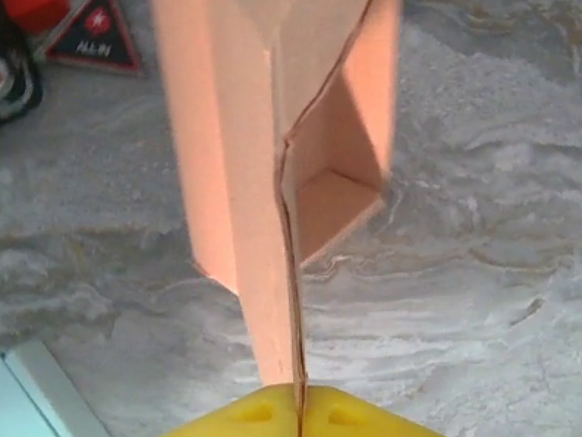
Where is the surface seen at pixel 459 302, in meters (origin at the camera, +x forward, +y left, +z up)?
(0.342, -0.100, -0.050)

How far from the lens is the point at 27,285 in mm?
348

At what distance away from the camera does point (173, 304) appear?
13.62 inches

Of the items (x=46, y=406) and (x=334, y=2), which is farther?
(x=46, y=406)

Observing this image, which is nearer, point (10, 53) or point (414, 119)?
point (10, 53)

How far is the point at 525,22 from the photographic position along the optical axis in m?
0.344

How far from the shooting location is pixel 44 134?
349mm

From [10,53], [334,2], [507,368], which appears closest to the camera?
[334,2]

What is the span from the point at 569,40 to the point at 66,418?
363 millimetres

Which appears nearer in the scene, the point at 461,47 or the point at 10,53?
the point at 10,53

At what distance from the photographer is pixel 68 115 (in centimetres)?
34.9

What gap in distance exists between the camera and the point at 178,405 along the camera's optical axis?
34.5 cm

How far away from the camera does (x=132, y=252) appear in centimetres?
34.7

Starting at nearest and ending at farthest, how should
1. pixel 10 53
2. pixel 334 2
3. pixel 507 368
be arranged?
pixel 334 2
pixel 10 53
pixel 507 368

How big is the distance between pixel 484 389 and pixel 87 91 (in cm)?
29.8

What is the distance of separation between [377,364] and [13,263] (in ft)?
0.746

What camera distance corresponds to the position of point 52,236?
348mm

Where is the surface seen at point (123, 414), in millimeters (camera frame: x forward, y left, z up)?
(346, 100, -117)

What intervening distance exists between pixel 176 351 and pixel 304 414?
11.04 inches

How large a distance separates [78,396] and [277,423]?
0.998 ft

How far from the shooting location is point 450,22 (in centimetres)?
34.5

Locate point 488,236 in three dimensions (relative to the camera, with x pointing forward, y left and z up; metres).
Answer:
(0.342, -0.118, -0.011)

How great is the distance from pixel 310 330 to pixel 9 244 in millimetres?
190
